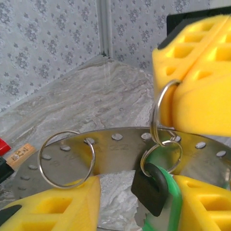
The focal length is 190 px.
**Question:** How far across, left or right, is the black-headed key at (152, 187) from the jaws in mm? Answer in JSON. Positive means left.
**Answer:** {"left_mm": -7}

